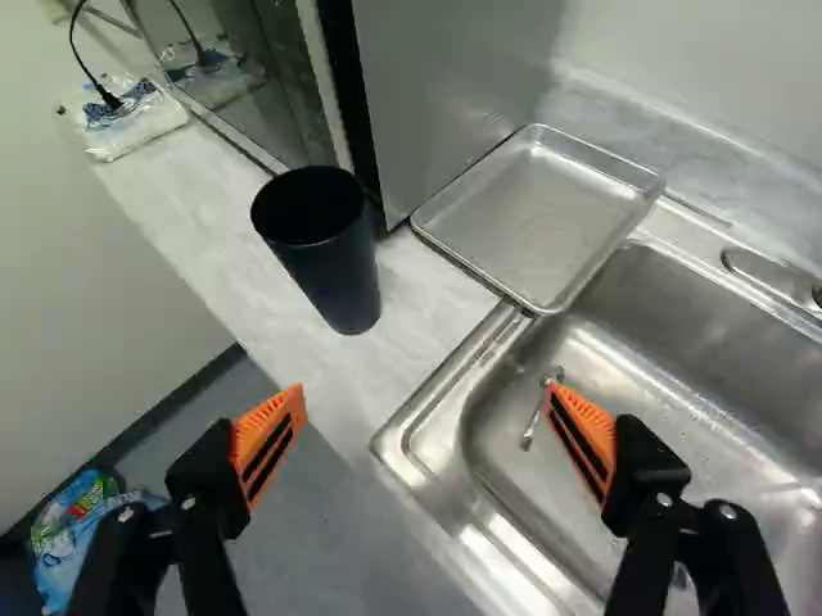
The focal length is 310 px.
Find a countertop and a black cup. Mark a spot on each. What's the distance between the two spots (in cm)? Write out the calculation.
Countertop: pixel (168, 211), depth ~ 46.8 cm
Black cup: pixel (344, 280), depth ~ 26.6 cm
Gap across the image ~ 35.1 cm
Depth gap = 46.8 - 26.6 = 20.2 cm
Distance = sqrt(gap across the image**2 + depth gap**2) = sqrt(35.1**2 + 20.2**2) = 40.5 cm
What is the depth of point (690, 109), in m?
0.414
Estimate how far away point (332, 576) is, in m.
0.922
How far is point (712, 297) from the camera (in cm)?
41.2
